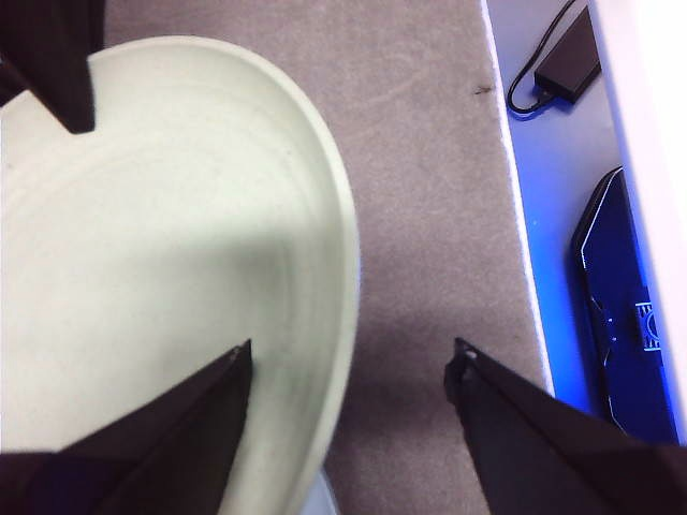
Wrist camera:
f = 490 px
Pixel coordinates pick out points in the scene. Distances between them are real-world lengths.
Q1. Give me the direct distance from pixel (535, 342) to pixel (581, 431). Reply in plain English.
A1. It comes to 152 millimeters.

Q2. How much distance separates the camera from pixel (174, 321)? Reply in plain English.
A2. It's roughly 172 millimeters from the lens.

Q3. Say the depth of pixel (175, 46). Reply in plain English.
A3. Roughly 153 millimeters.

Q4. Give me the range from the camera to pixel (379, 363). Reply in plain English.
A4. Estimated at 254 millimeters.

